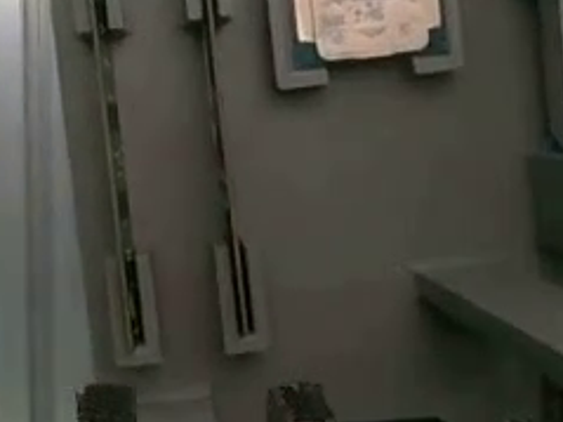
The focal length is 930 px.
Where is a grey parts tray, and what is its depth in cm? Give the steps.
Location: (267, 187)
Endpoints: (75, 184), (543, 135)
Size in pixels = sqrt((543 - 75)^2 + (184 - 135)^2) = 471 px
True size ≈ 16.7 cm
Distance = focal length * true size / size in pixels = 930 * 16.7 / 471 = 33.0 cm
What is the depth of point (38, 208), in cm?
33.0
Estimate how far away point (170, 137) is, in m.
0.323
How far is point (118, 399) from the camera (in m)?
0.141
